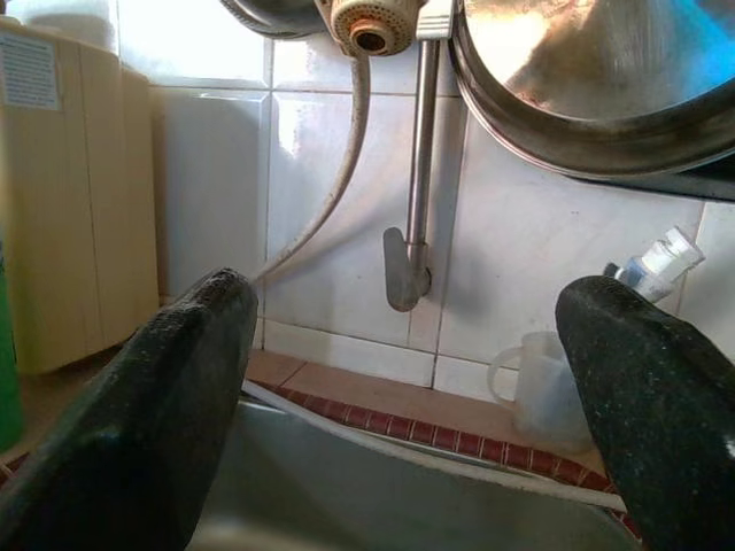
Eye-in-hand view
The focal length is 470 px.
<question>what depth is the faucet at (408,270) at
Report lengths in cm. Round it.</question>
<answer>37 centimeters.</answer>
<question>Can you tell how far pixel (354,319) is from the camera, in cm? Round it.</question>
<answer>47 centimeters or so.</answer>
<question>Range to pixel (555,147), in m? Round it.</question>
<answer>That's 0.34 meters.</answer>
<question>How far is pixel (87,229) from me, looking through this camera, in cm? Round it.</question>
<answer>Depth: 40 centimeters.</answer>
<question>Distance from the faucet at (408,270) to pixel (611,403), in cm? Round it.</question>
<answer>29 centimeters or so.</answer>
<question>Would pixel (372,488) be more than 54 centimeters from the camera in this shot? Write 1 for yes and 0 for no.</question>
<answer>0</answer>
